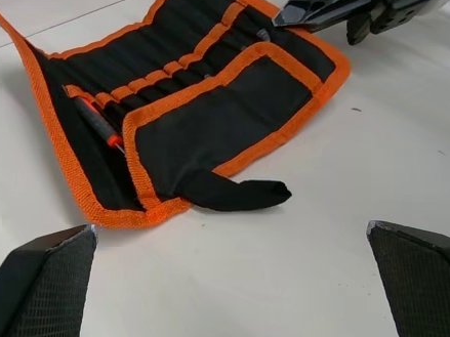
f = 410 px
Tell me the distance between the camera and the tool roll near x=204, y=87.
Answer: 27 cm
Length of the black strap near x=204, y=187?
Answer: 6 cm
